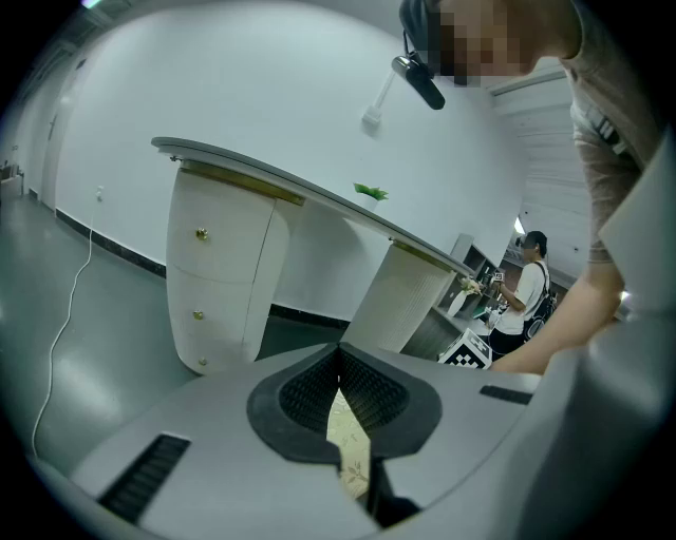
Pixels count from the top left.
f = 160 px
1. The surface at (273, 145) is how far from the camera? No need to be exact.
25 inches.
2. How far back from the lens is the surface at (365, 124)? No need to be exact.
27 inches.
3. Next: depth of the surface at (463, 214) minus depth of the surface at (332, 361). No need to be exact.
37 inches.
4. Identify whichever of the surface at (231, 253) and the surface at (381, 173) lies farther from the camera.
The surface at (381, 173).
